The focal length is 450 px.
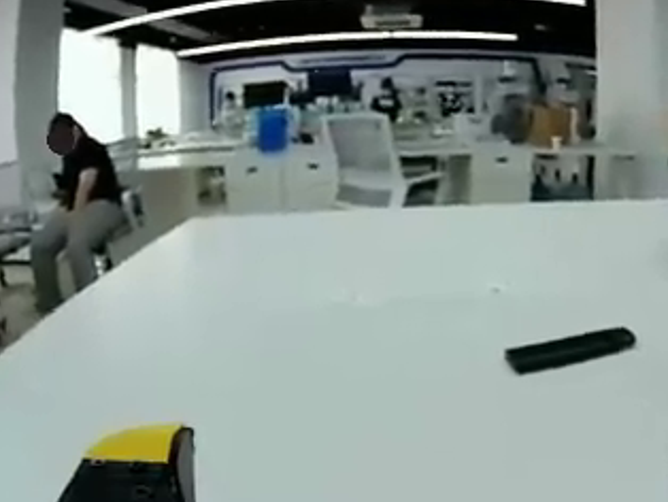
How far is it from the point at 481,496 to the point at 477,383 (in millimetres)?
147

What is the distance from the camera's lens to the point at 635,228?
82.3 centimetres

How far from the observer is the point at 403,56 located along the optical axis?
4.779 metres

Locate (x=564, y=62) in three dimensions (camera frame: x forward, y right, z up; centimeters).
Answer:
(435.8, 259.8, 218.6)

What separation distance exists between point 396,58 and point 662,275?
4.795m

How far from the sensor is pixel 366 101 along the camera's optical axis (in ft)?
16.335

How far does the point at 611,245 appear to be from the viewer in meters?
0.739

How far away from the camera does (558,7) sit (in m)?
4.202

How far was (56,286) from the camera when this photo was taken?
2.077 meters

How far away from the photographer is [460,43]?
4.663 meters

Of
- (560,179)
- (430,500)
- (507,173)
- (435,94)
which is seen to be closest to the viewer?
(430,500)

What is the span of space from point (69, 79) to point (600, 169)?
201.61 inches

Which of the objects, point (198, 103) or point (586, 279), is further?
point (198, 103)

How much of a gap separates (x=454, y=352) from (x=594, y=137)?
361.4cm

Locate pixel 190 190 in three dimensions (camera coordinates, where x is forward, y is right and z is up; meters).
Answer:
(3.072, -1.035, 0.403)

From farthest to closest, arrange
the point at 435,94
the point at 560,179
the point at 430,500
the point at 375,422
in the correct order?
1. the point at 435,94
2. the point at 560,179
3. the point at 375,422
4. the point at 430,500

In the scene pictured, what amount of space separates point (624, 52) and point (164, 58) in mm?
5162

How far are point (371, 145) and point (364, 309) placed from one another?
166.0 cm

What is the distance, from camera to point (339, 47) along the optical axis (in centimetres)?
491.4

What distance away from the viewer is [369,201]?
224.9 cm

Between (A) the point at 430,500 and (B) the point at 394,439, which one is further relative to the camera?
(B) the point at 394,439

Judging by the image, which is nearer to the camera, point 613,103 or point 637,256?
point 637,256

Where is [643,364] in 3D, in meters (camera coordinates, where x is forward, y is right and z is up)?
(0.374, 0.311, -0.128)
